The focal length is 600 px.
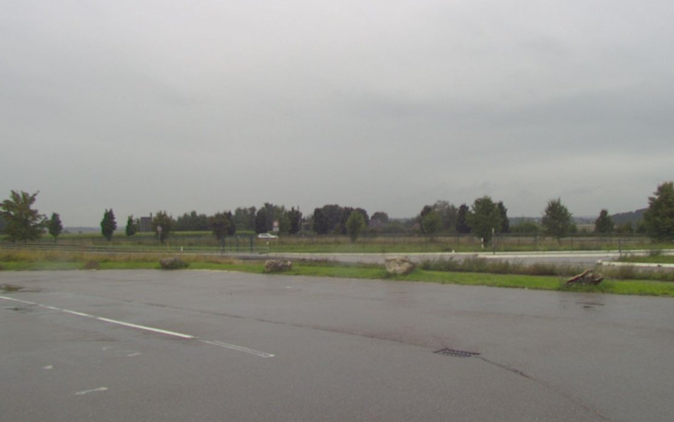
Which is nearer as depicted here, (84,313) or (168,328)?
(168,328)

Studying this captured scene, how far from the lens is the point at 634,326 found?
27.5 feet

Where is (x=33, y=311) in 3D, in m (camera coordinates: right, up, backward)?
(-6.51, -2.09, -12.93)

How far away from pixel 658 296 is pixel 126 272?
20938 mm

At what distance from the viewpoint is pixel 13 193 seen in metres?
74.6

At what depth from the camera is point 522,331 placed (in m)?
8.43

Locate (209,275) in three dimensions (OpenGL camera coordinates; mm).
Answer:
(-4728, -2344, -22537)

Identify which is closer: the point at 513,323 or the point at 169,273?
the point at 513,323

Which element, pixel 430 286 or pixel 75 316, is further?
pixel 430 286

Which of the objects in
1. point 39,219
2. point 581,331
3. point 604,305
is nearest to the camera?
point 581,331

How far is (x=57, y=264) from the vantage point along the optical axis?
99.7ft

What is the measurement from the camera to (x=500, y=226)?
54.4m

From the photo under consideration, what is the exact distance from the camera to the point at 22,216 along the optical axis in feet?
243

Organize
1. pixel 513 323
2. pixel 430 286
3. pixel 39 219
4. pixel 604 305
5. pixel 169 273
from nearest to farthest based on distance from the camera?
pixel 513 323 < pixel 604 305 < pixel 430 286 < pixel 169 273 < pixel 39 219

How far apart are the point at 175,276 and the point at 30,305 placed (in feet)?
26.7

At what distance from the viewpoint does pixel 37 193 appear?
254 feet

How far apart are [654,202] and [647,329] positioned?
2066 inches

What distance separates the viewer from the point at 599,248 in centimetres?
4803

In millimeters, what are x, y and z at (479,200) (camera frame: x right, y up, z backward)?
(12952, 830, -54493)

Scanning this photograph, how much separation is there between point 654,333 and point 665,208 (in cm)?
5201

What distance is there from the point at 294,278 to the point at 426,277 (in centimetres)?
448

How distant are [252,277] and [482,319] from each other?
40.5ft

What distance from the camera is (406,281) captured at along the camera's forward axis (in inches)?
666
